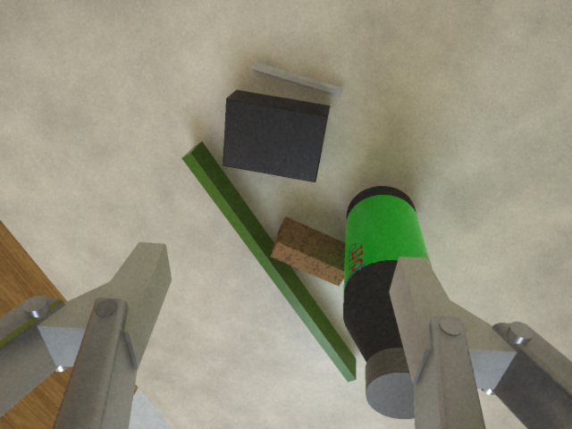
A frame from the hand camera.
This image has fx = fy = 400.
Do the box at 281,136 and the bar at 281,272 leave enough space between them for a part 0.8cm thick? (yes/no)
Yes
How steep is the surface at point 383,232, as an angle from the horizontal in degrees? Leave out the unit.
90
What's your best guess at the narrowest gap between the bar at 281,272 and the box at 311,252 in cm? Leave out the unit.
1.0
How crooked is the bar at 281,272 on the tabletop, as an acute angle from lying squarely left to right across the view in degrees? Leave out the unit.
58
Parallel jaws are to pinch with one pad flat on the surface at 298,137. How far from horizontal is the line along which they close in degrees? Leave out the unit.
90
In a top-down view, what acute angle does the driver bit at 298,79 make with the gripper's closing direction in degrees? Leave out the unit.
12
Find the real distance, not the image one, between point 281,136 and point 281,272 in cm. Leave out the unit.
11.6
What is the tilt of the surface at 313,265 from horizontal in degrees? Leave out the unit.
0
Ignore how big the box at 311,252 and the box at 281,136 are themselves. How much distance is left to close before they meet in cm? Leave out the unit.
4.5
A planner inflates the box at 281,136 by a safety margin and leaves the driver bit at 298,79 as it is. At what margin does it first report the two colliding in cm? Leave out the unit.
0.7
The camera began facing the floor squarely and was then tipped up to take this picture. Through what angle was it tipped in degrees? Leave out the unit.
30
